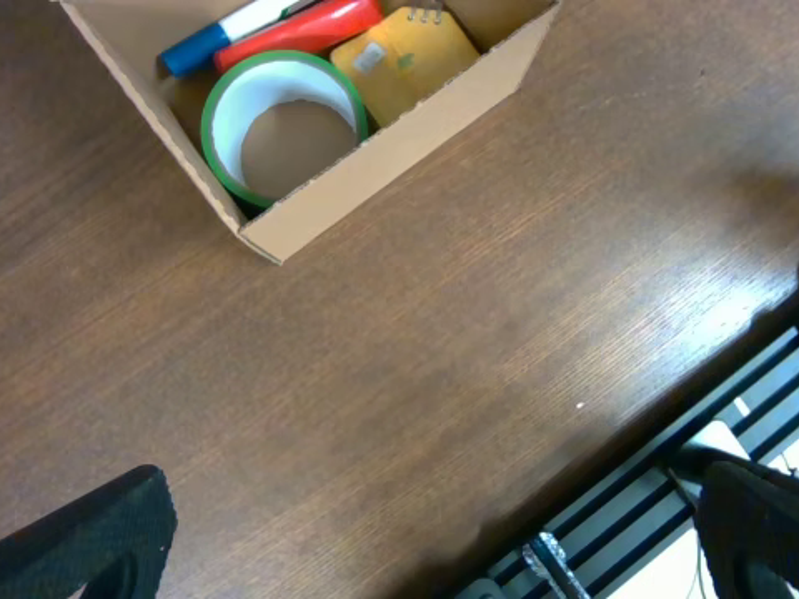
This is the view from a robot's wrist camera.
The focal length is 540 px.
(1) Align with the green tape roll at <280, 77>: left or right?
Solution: left
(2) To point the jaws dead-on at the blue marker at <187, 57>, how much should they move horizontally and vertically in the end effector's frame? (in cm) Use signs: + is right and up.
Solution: -14.7, 6.2
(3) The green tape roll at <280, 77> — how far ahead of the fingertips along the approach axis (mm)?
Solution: 267
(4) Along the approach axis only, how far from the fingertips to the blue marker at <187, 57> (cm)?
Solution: 26.7
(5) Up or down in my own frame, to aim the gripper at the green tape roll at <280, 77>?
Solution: up
